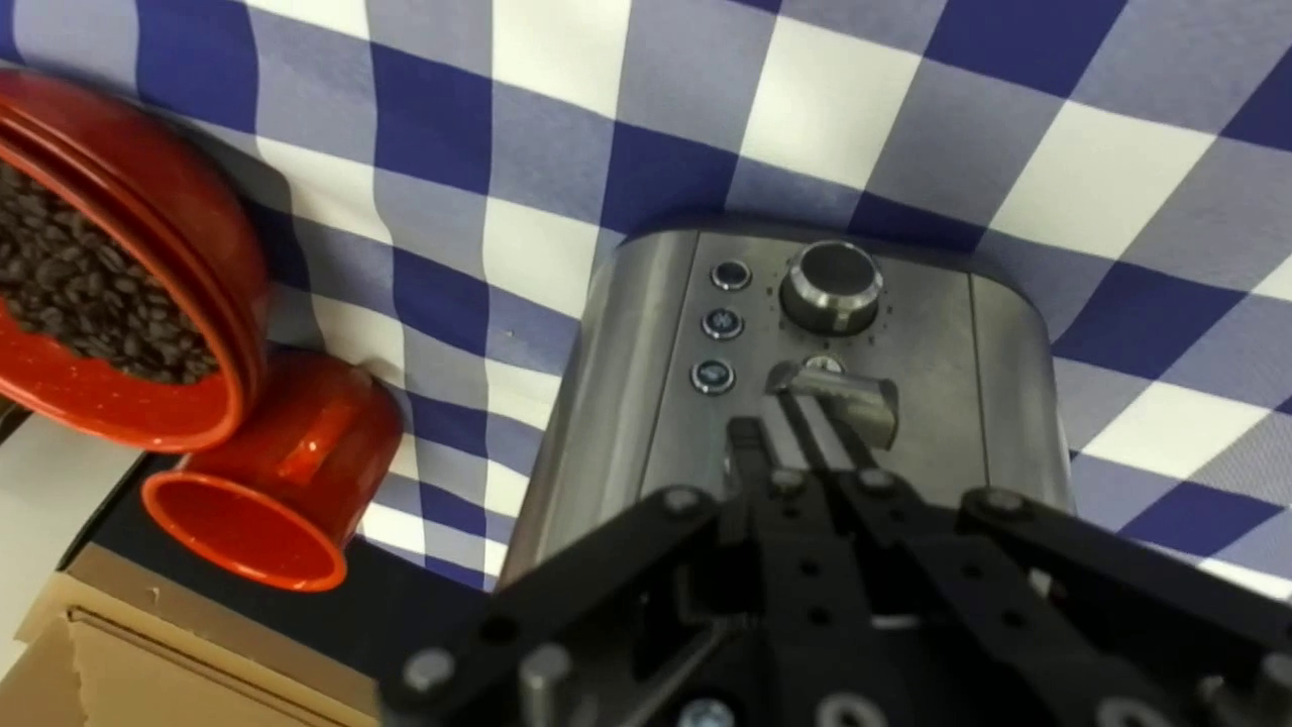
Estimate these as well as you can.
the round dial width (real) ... 2.7 centimetres.
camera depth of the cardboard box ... 76.3 centimetres.
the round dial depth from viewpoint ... 20.7 centimetres.
